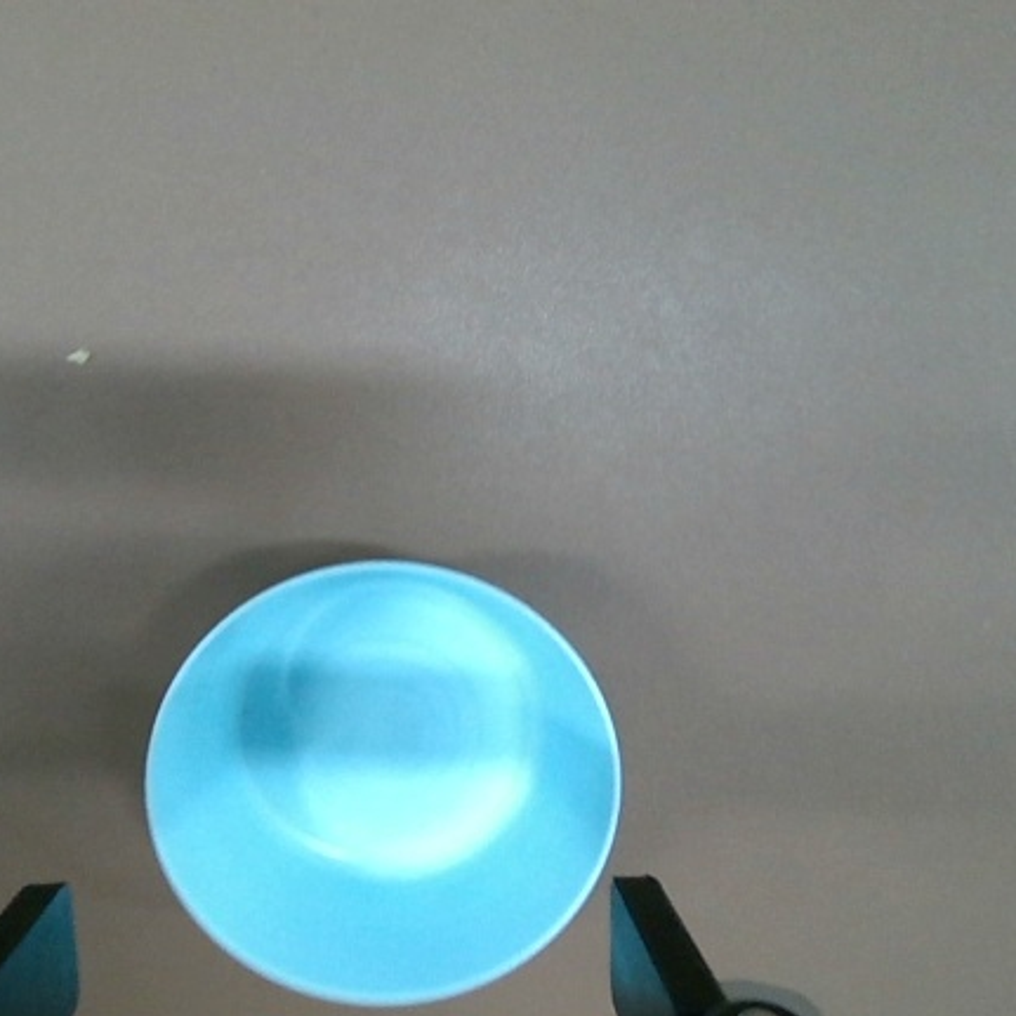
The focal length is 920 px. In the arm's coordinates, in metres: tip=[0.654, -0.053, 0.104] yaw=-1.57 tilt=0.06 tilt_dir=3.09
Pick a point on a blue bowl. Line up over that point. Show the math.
Blue bowl: pixel (385, 748)
Going straight down, the gripper lands at: (365, 703)
Offset right in the picture ~ 0.006 m
Offset up in the picture ~ -0.014 m
Picture right, in the arm's axes = (cos(yaw), sin(yaw)) = (cos(-1.57), sin(-1.57)) = (0.001, -1.000)
Picture up, in the arm's axes = (-sin(yaw), cos(yaw)) = (1.000, 0.001)
Move = offset right * picture right + offset up * picture up = 0.006 * (0.001, -1.000) + (-0.014) * (1.000, 0.001) = (-0.014, -0.006) m
Goal = tip + move = (0.654, -0.053) + (-0.014, -0.006) = (0.640, -0.059) m
Distance to move = sqrt((-0.014)**2 + (-0.006)**2) = 0.015 m
Lined up before the move (within 0.02 m)? 0.015 < 0.02, so yes
